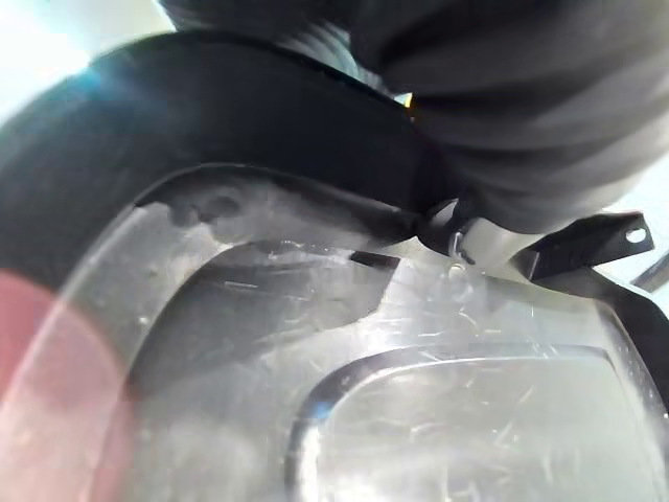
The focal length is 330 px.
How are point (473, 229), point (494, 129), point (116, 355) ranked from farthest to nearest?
1. point (116, 355)
2. point (473, 229)
3. point (494, 129)

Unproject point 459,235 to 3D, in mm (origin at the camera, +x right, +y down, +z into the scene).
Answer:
(37, -11, 102)

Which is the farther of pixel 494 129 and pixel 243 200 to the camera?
pixel 243 200

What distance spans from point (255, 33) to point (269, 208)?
3.62 inches

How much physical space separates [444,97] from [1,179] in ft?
0.425

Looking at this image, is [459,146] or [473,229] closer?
[459,146]

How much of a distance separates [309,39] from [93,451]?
19.2cm

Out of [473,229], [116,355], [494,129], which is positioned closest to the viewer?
[494,129]

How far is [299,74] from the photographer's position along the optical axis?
0.349 ft

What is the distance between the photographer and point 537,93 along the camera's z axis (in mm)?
53

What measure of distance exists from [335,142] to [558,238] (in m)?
0.118

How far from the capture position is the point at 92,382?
4.95 inches

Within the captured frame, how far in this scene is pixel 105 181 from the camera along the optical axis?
101mm

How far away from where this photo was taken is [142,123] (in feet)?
0.339

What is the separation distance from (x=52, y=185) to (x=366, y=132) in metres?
0.097

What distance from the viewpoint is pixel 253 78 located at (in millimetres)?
104

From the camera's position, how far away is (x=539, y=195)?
7.3 cm

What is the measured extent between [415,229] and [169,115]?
0.311ft

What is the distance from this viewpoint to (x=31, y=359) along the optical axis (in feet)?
0.374

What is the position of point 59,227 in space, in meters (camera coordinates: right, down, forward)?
(-0.083, -0.012, 0.096)

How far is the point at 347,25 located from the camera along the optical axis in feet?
0.476

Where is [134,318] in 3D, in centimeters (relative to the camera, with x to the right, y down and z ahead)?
(-8.5, 2.0, 13.5)
